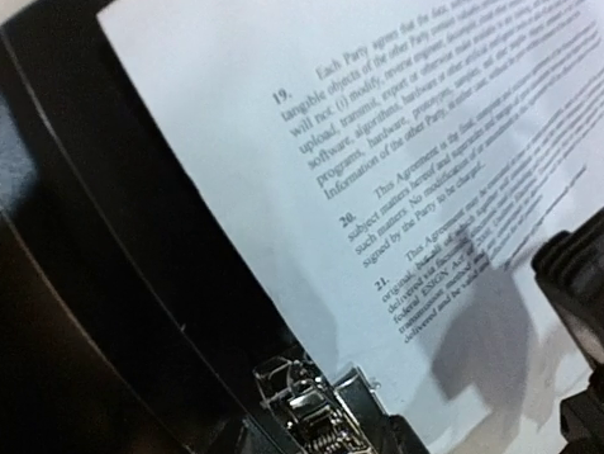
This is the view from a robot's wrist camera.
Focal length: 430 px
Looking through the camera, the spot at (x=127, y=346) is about 9.7 centimetres away.
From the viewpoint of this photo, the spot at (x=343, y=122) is 12.0 centimetres away.
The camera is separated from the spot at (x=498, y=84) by 15.5 centimetres.
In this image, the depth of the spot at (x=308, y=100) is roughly 11.5 centimetres.
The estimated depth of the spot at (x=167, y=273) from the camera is 10.0 centimetres.
